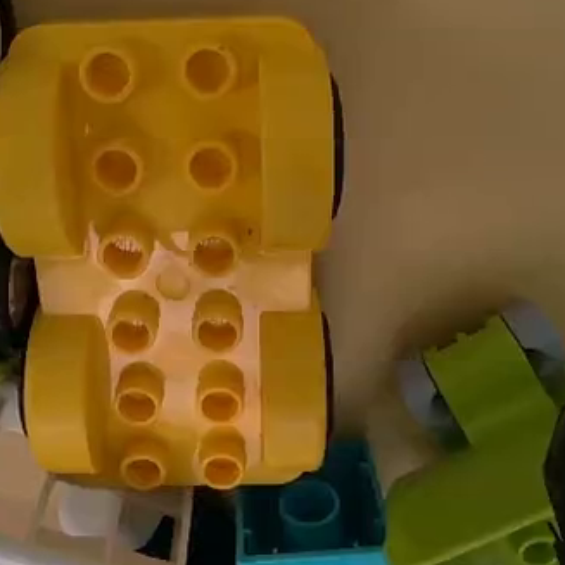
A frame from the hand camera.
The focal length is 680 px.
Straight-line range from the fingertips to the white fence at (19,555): 5.6 cm.
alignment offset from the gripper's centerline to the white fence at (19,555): 3.7 cm left, then 4.1 cm down.
